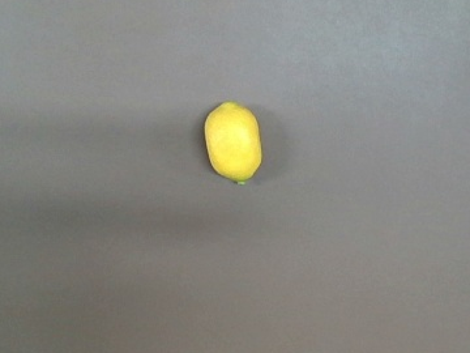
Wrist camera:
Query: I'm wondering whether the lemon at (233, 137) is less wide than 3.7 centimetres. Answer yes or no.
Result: no
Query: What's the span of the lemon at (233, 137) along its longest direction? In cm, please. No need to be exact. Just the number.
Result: 9
